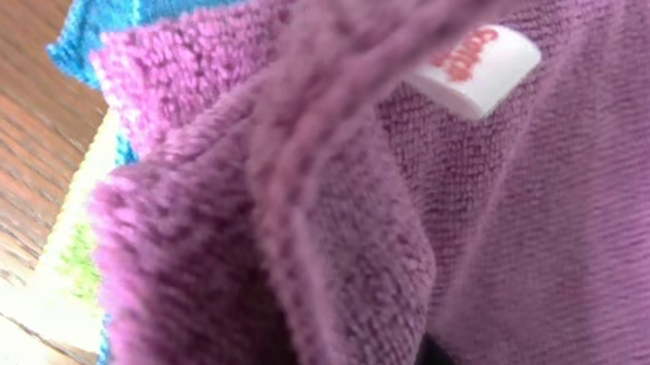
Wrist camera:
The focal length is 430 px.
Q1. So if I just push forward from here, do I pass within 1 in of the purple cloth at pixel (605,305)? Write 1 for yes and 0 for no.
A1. 0

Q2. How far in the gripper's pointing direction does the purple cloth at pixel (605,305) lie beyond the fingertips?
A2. 1.0 cm

